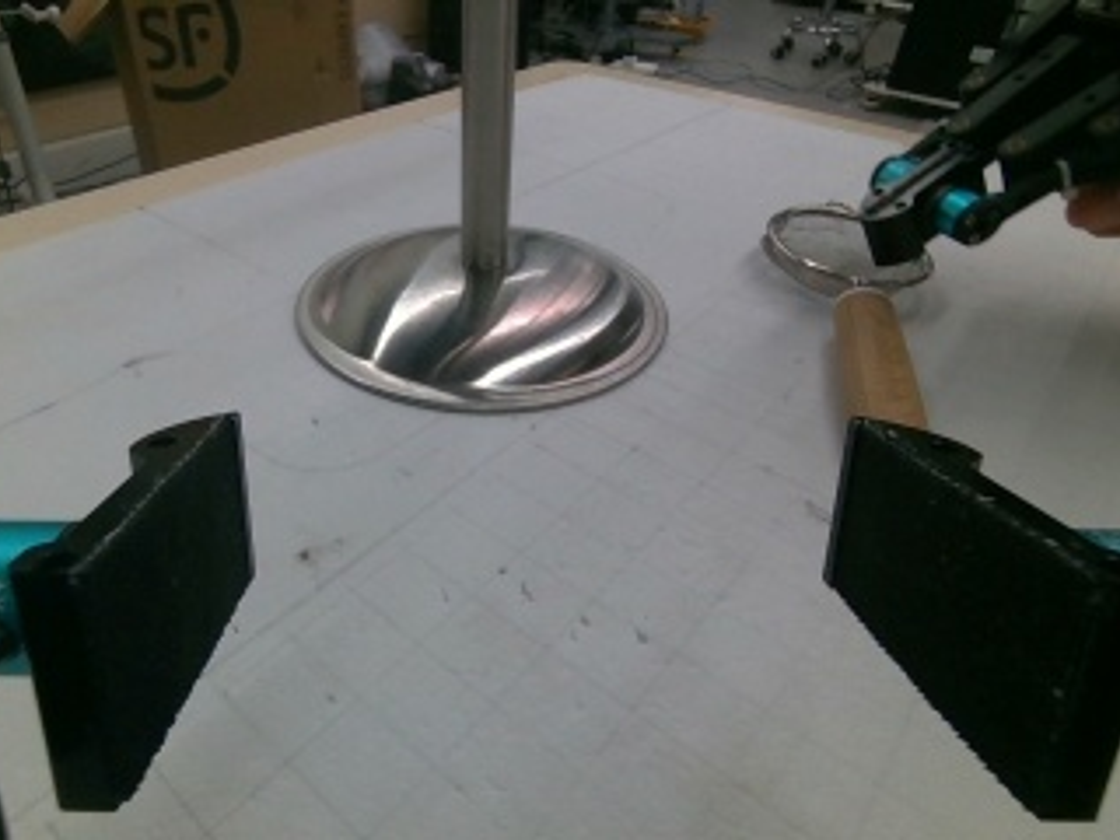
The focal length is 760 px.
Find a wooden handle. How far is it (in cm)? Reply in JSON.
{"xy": [880, 383], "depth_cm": 25.6}
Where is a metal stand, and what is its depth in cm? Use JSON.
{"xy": [477, 316], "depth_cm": 29.5}
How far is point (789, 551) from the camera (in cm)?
21.1
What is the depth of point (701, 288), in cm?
34.2
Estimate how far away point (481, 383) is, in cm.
26.4
